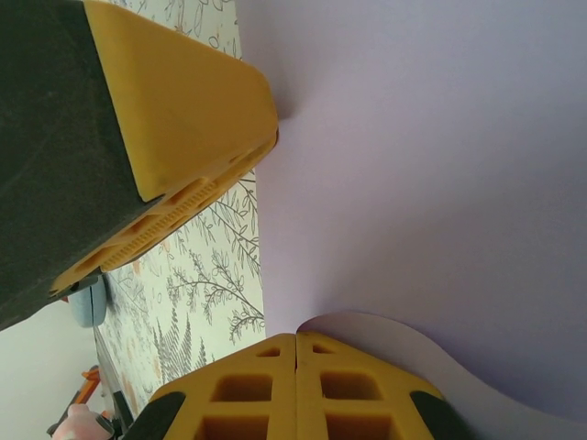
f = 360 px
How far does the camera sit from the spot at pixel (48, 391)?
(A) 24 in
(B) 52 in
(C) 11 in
A

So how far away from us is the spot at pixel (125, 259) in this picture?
4 in

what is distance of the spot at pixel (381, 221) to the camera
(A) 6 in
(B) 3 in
B

